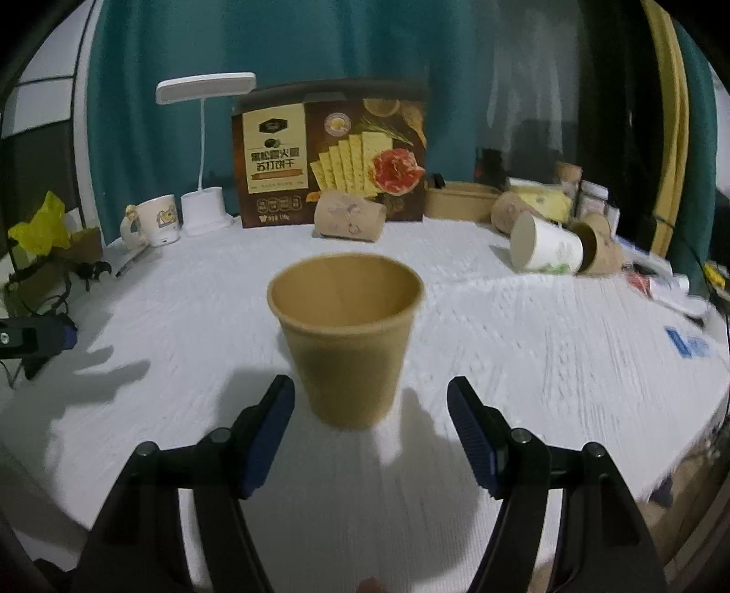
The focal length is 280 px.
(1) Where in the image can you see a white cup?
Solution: (545, 249)
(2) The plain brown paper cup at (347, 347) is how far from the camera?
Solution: 10.4 cm
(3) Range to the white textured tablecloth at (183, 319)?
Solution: 23.3 cm
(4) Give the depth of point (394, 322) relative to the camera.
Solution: 10.3 cm
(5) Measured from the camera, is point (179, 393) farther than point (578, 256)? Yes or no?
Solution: no
